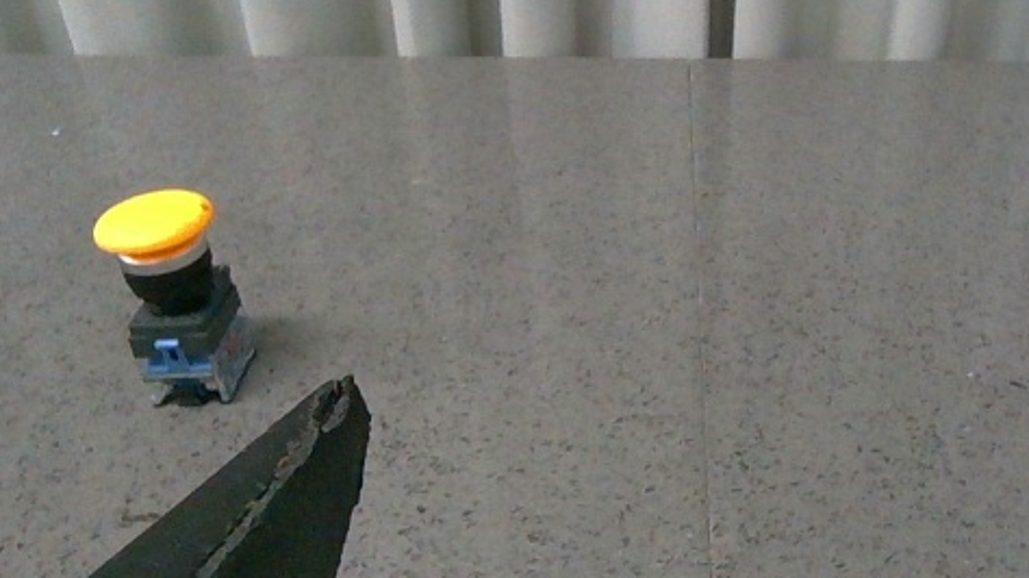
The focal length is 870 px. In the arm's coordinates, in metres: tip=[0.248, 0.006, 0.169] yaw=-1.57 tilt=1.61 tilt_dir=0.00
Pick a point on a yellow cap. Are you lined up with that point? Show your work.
Yellow cap: at (153, 227)
Going straight down, the gripper lands: below the image
Gap right in the image ≈ -0.169 m
Gap up in the image ≈ 0.178 m
Image right, in the arm's axes = (cos(yaw), sin(yaw)) = (cos(-1.57), sin(-1.57)) = (0.001, -1.000)
Image up, in the arm's axes = (-sin(yaw), cos(yaw)) = (1.000, 0.001)
Move = gap right × image right + gap up × image up = -0.169 × (0.001, -1.000) + 0.178 × (1.000, 0.001) = (0.178, 0.169) m
New position = tip + move = (0.248, 0.006) + (0.178, 0.169) = (0.426, 0.175) m
Distance to move = √(0.178² + 0.169²) = 0.245 m
Lined up (within 0.02 m)? 0.245 ≥ 0.02, so no
